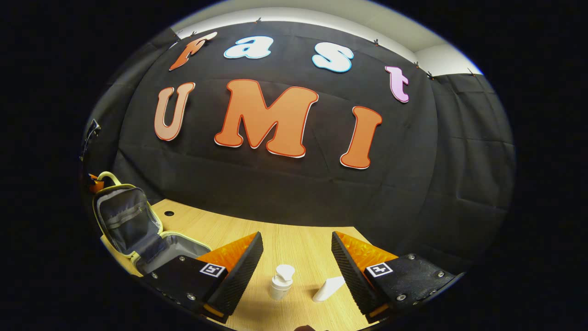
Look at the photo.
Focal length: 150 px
Q1. Which is closer to the camera if you compare point (375, 158) and point (229, 240)?
A1. point (229, 240)

Q2. What's the spatial distance between point (256, 136) and point (398, 156), in centimetres? Round it.
A2. 65

Q3. How far apart, point to point, are point (375, 158) and point (229, 240), in centimetres? Round it.
A3. 71

Q4. How far is point (274, 120) from me, looking through this camera, in centimetres? Round it.
A4. 49

Q5. Can you tell if point (335, 271) is more than 27 cm away from the camera? Write 1 for yes and 0 for no.
A5. 1

Q6. Can you tell how far point (398, 156) is from the camera, in centimetres? Round it.
A6. 59

Q7. What distance is point (256, 136) from the camera at, in centimetres? Round it.
A7. 50

